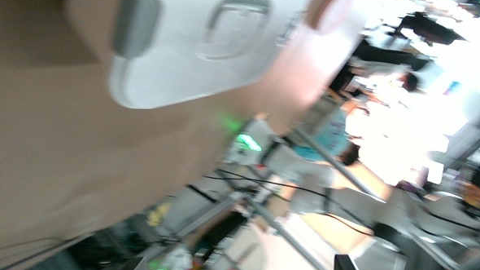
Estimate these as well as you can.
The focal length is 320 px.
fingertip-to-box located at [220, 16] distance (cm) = 29.5
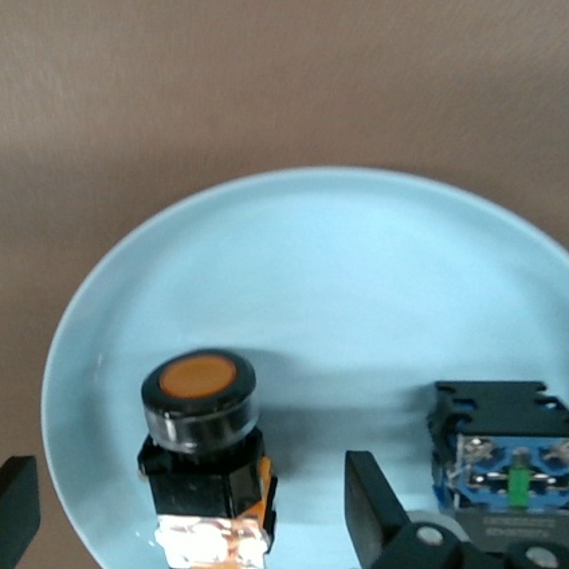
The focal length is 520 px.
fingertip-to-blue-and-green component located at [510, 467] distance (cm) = 9.0
